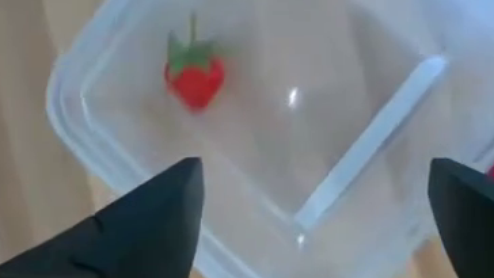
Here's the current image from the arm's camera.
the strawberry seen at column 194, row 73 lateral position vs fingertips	6.4 centimetres to the left
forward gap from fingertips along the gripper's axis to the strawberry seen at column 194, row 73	14.6 centimetres
